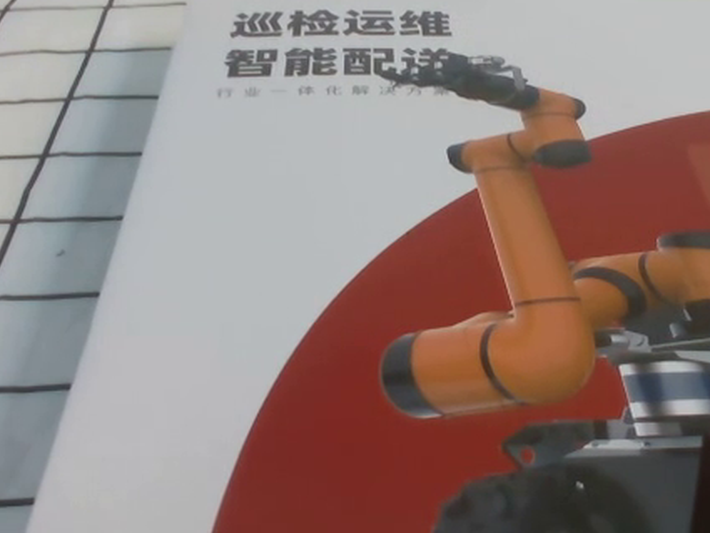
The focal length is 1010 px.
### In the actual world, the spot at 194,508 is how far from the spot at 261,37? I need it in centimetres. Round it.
19 centimetres

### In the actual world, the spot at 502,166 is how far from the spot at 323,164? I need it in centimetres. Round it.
5 centimetres

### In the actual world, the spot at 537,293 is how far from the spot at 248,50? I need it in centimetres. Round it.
16 centimetres

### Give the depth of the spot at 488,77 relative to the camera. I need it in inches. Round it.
13 inches

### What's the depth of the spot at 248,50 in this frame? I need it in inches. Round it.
14 inches

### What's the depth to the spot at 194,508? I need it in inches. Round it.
9 inches

